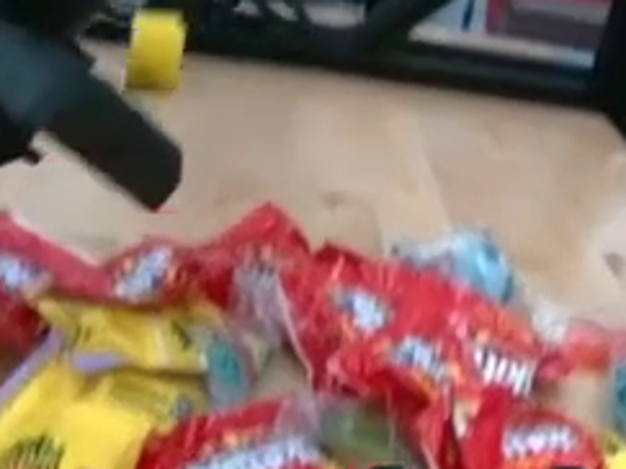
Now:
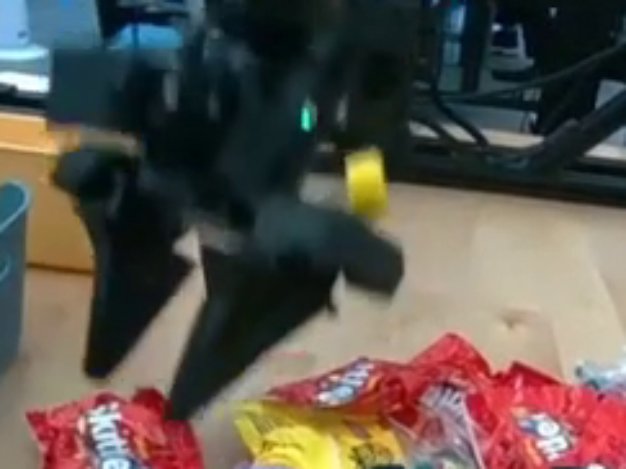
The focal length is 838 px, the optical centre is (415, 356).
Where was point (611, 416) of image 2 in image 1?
[428, 291]
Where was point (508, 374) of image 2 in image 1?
[326, 252]
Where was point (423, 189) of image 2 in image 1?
[241, 62]
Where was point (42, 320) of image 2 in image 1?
out of view
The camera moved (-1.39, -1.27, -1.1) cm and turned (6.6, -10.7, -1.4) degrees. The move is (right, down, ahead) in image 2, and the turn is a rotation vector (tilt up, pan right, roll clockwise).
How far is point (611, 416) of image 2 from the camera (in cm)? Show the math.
Match in image 1: (428, 291)
Lens distortion: small
Without the rotation = (428, 291) rotated by (-6.6, 10.7, 1.4) degrees = (587, 390)
Parallax in y = 390 - 416 = -26 px
Pixels from centre = 390 - 356 = 34 px
Depth = (focal length * move down - pixels from centre * move ahead) / parallax = (838 * (-1.27) - 34 * (-1.1)) / (-26) = (-1064.26 - (-37.4)) / (-26) = -1026.86 / (-26) = 39.5 cm
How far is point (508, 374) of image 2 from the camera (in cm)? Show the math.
Match in image 1: (326, 252)
Lens distortion: small
Without the rotation = (326, 252) rotated by (-6.6, 10.7, 1.4) degrees = (485, 349)
Parallax in y = 349 - 374 = -25 px
Pixels from centre = 349 - 356 = -7 px
Depth = (focal length * move down - pixels from centre * move ahead) / parallax = (838 * (-1.27) - (-7) * (-1.1)) / (-25) = (-1064.26 - 7.7) / (-25) = -1071.96 / (-25) = 42.9 cm
